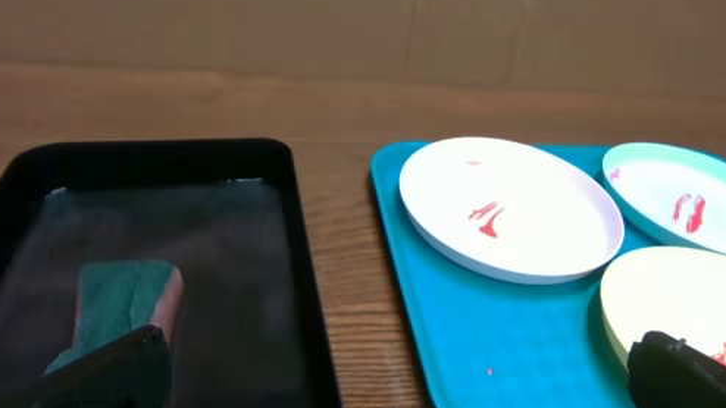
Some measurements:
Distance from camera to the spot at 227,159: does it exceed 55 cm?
No.

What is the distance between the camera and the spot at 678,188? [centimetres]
45.0 cm or so.

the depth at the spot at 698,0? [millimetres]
Estimated at 590 mm.

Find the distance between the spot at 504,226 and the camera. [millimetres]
About 375 mm from the camera.

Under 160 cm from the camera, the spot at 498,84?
Yes.

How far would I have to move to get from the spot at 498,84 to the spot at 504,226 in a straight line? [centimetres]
About 32.2 cm, straight-line.

